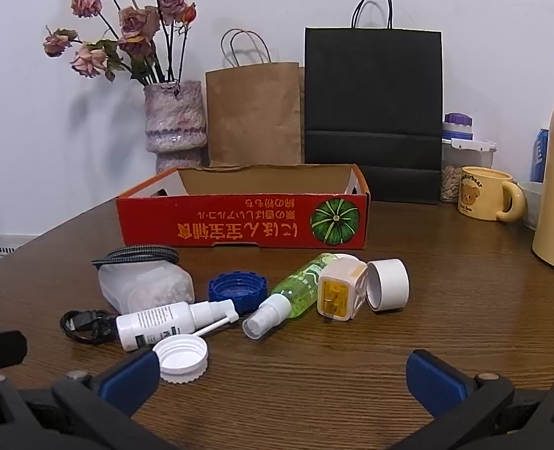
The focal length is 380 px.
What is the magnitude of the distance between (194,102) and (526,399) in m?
0.79

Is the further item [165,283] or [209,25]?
[209,25]

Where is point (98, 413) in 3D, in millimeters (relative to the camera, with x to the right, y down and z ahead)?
(-38, 38, 65)

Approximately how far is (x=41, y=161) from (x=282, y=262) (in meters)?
0.96

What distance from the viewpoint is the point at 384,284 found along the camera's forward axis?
1.001 feet

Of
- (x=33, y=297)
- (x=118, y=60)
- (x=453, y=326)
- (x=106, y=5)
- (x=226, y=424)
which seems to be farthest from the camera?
(x=106, y=5)

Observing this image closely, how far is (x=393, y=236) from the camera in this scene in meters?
0.51

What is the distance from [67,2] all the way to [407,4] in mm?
895

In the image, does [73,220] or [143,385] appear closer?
[143,385]

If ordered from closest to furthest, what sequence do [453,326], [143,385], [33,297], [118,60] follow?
[143,385] < [453,326] < [33,297] < [118,60]

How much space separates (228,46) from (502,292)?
73.0cm

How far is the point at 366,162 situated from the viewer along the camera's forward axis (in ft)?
2.25

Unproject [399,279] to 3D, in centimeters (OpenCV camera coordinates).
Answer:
(10.4, 4.5, 30.8)

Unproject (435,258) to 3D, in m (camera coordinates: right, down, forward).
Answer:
(0.195, 0.039, 0.436)

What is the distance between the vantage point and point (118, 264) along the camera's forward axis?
0.33 meters

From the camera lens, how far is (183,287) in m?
0.32

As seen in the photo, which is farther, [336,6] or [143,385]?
[336,6]

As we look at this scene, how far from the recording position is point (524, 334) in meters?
0.27

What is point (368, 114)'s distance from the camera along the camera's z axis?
0.66m

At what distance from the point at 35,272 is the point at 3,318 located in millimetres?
124

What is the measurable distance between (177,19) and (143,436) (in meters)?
0.73

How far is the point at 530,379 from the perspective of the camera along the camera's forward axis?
218 millimetres

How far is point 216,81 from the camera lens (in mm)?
777
